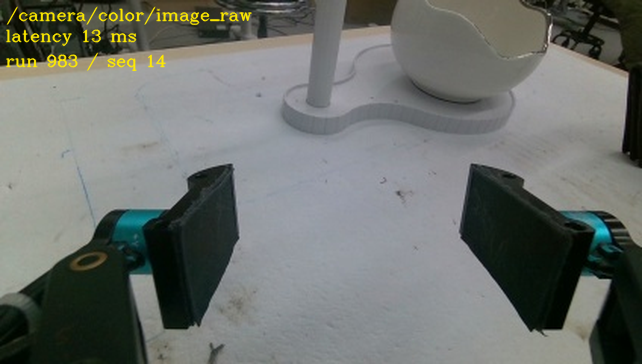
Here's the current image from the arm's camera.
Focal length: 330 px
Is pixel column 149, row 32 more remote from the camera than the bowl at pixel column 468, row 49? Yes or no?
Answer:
Yes.
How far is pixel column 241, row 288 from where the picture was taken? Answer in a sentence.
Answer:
The estimated depth of pixel column 241, row 288 from the camera is 159 mm.
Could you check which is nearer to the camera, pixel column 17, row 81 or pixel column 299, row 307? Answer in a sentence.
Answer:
Of pixel column 17, row 81 and pixel column 299, row 307, the one in front from the camera's view is pixel column 299, row 307.
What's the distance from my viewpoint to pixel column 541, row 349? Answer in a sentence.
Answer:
The depth of pixel column 541, row 349 is 156 mm.
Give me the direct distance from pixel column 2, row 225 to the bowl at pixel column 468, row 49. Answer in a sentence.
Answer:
The real-world distance between pixel column 2, row 225 and the bowl at pixel column 468, row 49 is approximately 316 mm.
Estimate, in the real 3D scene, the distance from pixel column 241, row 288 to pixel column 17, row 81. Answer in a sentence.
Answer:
The vector from pixel column 241, row 288 to pixel column 17, row 81 has a length of 267 mm.
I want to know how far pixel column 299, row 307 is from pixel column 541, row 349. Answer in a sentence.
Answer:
The distance separating pixel column 299, row 307 and pixel column 541, row 349 is roughly 118 mm.
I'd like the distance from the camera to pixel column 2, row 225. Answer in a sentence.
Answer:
From where the picture was taken, pixel column 2, row 225 is about 167 mm away.
